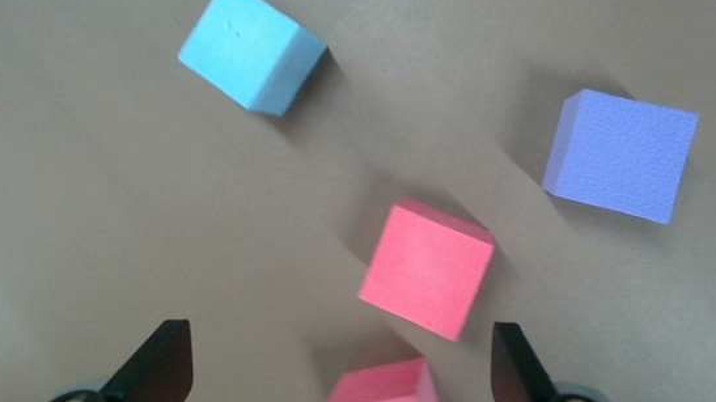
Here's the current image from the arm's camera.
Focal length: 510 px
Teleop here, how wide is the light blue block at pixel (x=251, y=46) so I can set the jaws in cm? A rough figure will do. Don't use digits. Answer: Eight centimetres
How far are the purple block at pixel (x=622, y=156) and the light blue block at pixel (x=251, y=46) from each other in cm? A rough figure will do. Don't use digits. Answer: Twenty-two centimetres
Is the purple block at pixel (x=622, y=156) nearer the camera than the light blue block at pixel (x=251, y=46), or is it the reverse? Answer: The purple block
